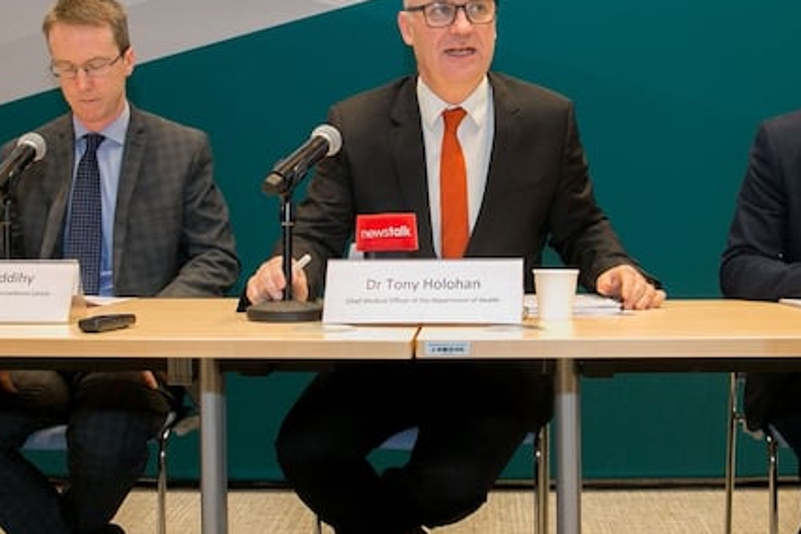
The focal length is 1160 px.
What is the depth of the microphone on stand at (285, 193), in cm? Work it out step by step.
Opposite edges: (320, 124), (295, 321)
Real span across the view ≈ 33.8 cm
Apparent span = √((320 − 295)² + (321 − 124)²) = 199 px
Distance = focal length × real span / apparent span = 1160 × 33.8 / 199 = 197.0 cm
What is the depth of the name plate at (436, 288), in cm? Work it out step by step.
Opposite edges: (323, 292), (524, 292)
Real span across the view ≈ 31.8 cm
Apparent span = 524 − 323 = 201 px
Distance = focal length × real span / apparent span = 1160 × 31.8 / 201 = 183.5 cm
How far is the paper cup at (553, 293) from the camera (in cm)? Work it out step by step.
Opposite edges: (555, 268), (555, 324)
Real span across the view ≈ 9.2 cm
Apparent span = 324 − 268 = 56 px
Distance = focal length × real span / apparent span = 1160 × 9.2 / 56 = 190.6 cm
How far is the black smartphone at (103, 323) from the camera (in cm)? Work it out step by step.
Opposite edges: (77, 325), (136, 319)
Real span across the view ≈ 9.4 cm
Apparent span = √((136 − 77)² + (325 − 319)²) = 59 px
Distance = focal length × real span / apparent span = 1160 × 9.4 / 59 = 184.8 cm
